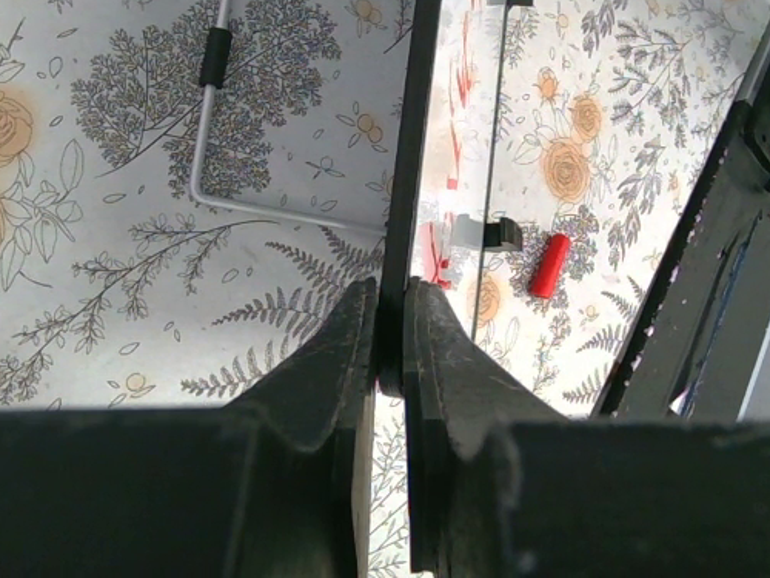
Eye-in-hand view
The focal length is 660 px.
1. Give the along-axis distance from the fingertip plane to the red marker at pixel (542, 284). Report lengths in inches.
5.5 in
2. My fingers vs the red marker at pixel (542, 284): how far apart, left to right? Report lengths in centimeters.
8.2 cm right
